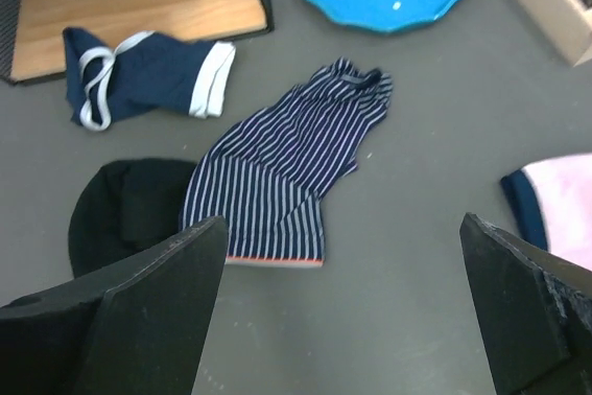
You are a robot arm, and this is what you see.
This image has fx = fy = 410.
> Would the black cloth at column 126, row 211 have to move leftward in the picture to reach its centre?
no
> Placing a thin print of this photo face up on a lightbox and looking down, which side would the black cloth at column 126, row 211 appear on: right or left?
left
